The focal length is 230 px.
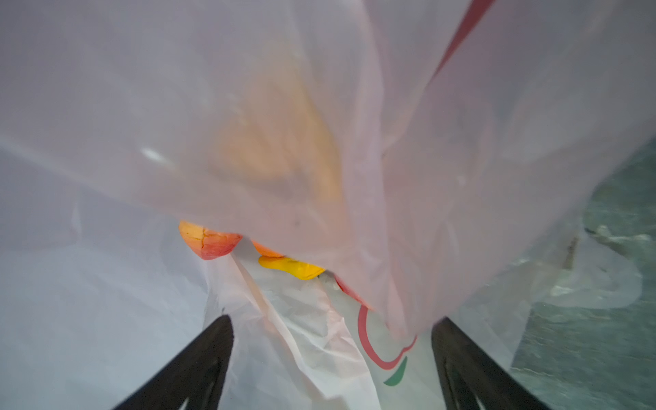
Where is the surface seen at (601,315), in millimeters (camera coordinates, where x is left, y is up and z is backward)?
(-150, -61, -128)

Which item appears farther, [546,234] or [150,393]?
[546,234]

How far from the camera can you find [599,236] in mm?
119

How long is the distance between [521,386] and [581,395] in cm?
15.4

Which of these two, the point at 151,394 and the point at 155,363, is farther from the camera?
the point at 155,363

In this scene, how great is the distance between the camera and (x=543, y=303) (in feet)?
0.46

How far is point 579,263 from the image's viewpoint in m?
0.13

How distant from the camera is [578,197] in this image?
12.0 centimetres

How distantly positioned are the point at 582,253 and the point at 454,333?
105 mm

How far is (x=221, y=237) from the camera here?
0.19 metres

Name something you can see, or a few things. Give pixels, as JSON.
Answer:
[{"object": "red-yellow fruit", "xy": [209, 241]}, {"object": "yellow banana", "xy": [291, 267]}]

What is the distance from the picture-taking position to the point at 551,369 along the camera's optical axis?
0.488 feet

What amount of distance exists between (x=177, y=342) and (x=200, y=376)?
0.22m

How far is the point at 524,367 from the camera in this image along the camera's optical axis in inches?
6.20

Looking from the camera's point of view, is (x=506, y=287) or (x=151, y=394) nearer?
(x=151, y=394)

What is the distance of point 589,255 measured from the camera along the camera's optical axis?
12.3 cm

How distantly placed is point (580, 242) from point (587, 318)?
0.04 m

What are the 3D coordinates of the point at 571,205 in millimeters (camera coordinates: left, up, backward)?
(-128, -4, -122)
